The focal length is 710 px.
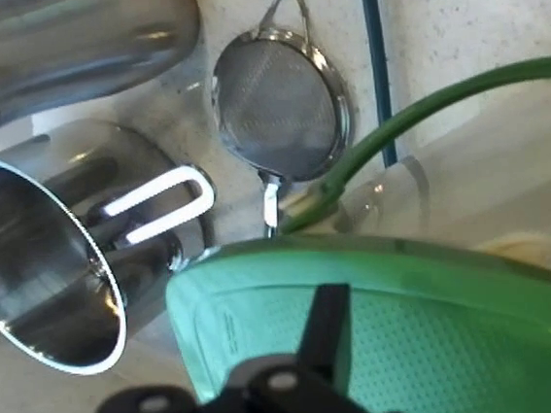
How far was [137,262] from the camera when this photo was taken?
52.8cm

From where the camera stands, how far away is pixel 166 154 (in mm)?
562

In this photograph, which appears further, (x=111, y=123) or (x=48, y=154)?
(x=111, y=123)

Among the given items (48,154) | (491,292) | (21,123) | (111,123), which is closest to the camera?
(491,292)

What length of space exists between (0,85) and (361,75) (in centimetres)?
19.4

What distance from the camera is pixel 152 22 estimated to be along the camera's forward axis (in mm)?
461

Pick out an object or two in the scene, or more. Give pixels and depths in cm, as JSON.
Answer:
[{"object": "green lid", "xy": [459, 349], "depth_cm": 16.7}]

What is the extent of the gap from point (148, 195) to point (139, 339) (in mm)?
305

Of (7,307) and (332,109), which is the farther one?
(7,307)

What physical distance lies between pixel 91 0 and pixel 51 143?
150mm

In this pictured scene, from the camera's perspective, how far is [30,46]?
399 mm

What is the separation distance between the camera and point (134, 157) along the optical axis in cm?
55.5

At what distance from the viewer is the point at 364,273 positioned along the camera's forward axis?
0.17 m

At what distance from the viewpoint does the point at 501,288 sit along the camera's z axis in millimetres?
160

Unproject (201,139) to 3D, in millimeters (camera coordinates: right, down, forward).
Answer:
(-51, -48, 537)

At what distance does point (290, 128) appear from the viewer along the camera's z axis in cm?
46.0

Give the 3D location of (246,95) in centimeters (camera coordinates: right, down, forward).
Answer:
(-1.7, -7.0, 46.7)

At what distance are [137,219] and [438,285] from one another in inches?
12.15
